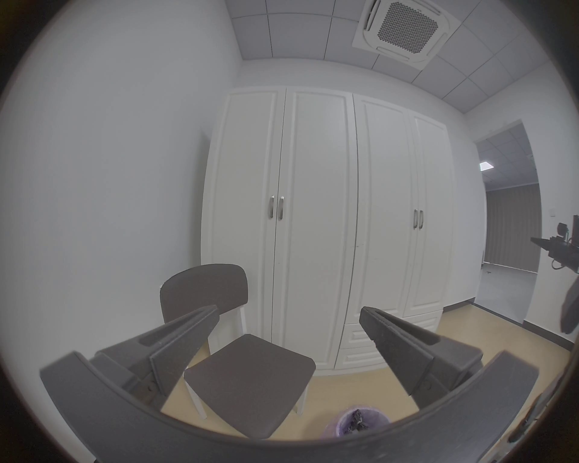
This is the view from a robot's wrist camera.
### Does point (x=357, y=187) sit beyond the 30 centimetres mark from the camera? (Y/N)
Y

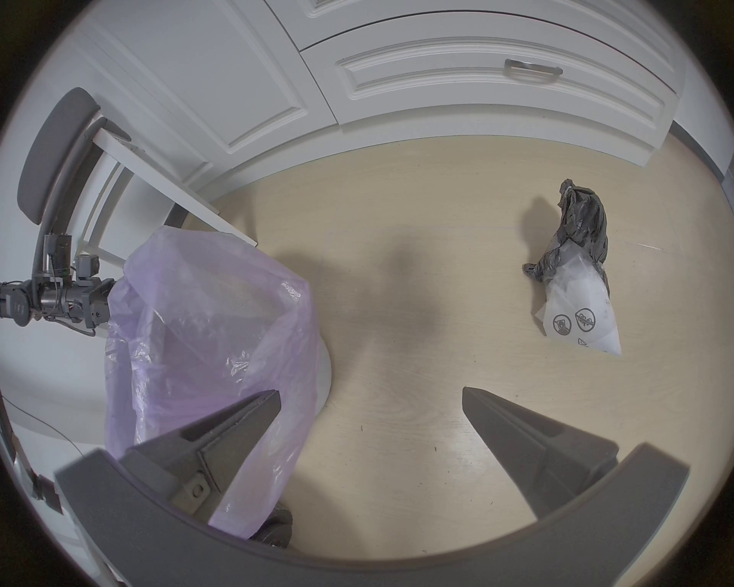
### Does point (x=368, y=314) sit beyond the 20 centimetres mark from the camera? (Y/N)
Y

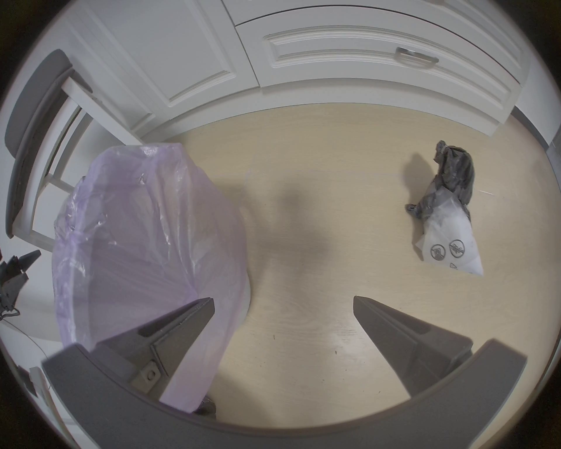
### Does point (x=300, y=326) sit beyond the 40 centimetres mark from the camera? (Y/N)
N

